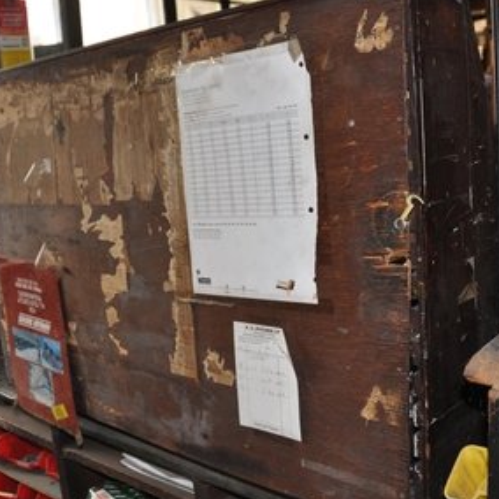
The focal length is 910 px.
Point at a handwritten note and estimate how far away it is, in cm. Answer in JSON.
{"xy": [266, 380], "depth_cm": 109.6}
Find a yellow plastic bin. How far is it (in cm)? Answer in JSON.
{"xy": [470, 484], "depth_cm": 102.1}
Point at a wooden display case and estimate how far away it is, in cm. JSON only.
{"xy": [369, 238], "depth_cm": 96.9}
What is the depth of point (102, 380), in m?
1.369
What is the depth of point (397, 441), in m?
0.997
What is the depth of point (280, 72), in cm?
100.3
